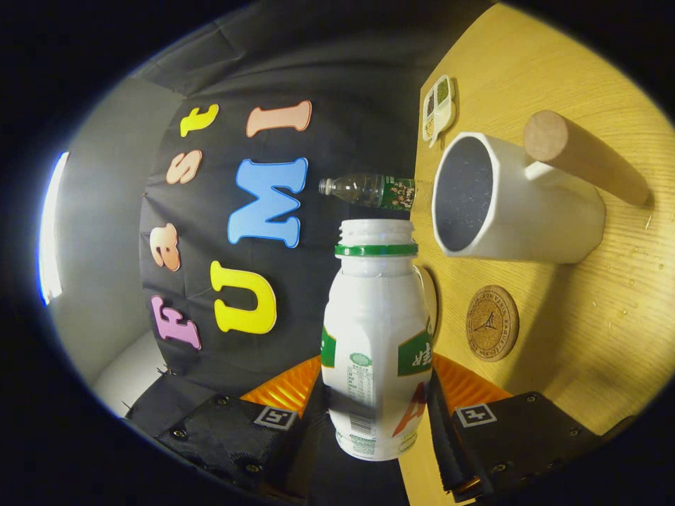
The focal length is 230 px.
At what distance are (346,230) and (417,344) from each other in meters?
0.066

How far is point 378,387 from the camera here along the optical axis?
0.085 metres

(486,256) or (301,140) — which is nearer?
(486,256)

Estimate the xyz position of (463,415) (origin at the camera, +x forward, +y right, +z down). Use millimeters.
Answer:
(52, 41, 67)

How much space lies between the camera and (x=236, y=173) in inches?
32.09

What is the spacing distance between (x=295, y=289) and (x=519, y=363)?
75.6 cm

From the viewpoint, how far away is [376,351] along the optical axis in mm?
85

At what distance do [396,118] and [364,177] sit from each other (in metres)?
0.599

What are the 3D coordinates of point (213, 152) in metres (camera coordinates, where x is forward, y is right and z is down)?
(0.824, -0.574, -0.501)

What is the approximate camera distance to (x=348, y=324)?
91 millimetres

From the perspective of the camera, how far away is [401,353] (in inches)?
3.39

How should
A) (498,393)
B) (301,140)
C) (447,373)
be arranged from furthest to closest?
(301,140) → (447,373) → (498,393)

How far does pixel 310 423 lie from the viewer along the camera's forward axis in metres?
0.071

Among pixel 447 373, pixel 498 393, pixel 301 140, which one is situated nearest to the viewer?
pixel 498 393

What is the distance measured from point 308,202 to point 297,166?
164 millimetres

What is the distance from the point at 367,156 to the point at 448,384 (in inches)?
32.04

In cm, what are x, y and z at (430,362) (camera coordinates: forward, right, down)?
(9.5, 4.4, 6.2)

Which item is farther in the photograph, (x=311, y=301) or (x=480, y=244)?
(x=311, y=301)

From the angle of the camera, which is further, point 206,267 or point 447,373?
point 206,267

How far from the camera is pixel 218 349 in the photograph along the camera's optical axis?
88.2 cm

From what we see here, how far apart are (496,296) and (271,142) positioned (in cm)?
92.0

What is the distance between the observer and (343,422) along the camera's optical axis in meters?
0.099

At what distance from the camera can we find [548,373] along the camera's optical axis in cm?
9.0
